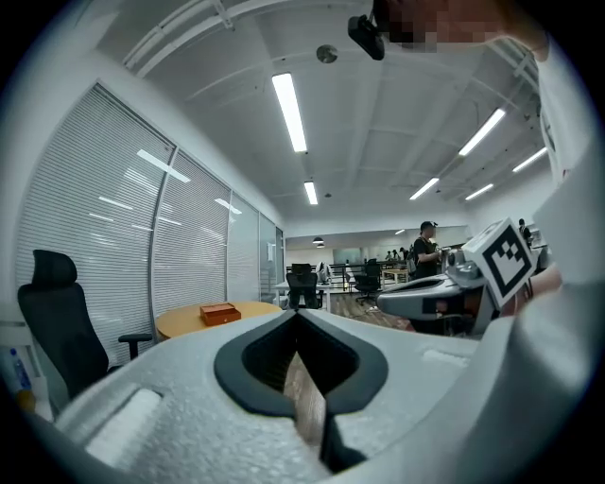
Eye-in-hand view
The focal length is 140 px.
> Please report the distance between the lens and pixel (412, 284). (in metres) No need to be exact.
0.16 metres.
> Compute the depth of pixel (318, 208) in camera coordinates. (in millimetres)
5406 millimetres.
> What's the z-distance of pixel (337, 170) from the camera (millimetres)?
3900 millimetres.
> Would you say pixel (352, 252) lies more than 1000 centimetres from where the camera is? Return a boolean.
False
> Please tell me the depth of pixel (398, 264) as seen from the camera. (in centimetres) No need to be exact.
545 centimetres.
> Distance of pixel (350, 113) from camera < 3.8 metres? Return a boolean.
True
